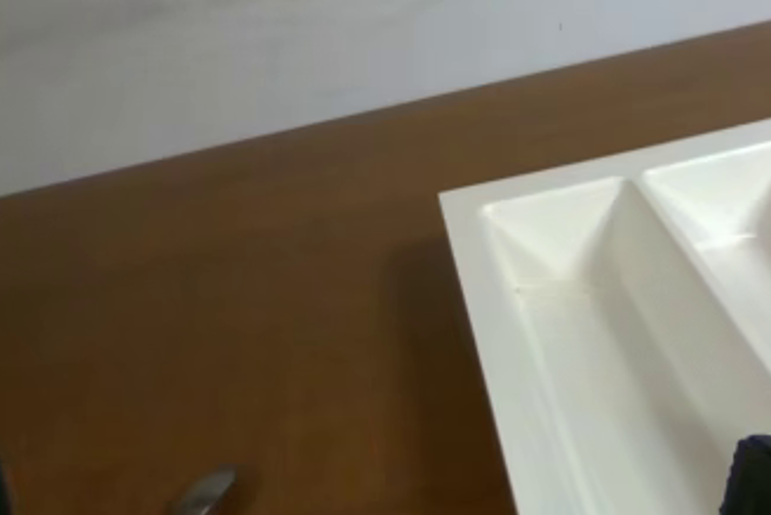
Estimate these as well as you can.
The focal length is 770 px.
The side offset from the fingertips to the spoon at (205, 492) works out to 69mm left.
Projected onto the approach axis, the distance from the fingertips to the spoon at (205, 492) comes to 162mm.
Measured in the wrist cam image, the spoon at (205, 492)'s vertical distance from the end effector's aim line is 172mm down.
